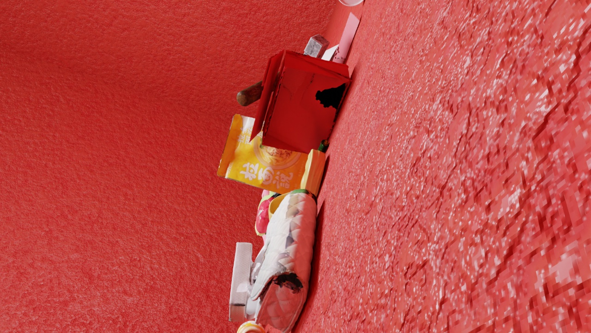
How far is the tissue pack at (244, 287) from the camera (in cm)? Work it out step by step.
Edges: (245, 242), (242, 322)
Actual size ≈ 20.3 cm
Size in the image = √((245 - 242)² + (322 - 242)²) = 80 px
Focal length ≈ 420 px
Depth = focal length · actual size / size in the image = 420 · 20.3 / 80 = 106.6 cm
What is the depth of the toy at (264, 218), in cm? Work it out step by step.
Edges: (268, 195), (259, 235)
Actual size ≈ 10.5 cm
Size in the image = √((268 - 259)² + (235 - 195)²) = 41 px
Depth = focal length · actual size / size in the image = 420 · 10.5 / 41 = 107.6 cm
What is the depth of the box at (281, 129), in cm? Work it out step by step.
Edges: (309, 55), (258, 187)
Actual size ≈ 25.7 cm
Size in the image = √((309 - 258)² + (187 - 55)²) = 142 px
Depth = focal length · actual size / size in the image = 420 · 25.7 / 142 = 76.0 cm
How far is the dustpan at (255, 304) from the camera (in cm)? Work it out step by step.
Edges: (262, 247), (252, 318)
Actual size ≈ 17.8 cm
Size in the image = √((262 - 252)² + (318 - 247)²) = 72 px
Depth = focal length · actual size / size in the image = 420 · 17.8 / 72 = 103.8 cm
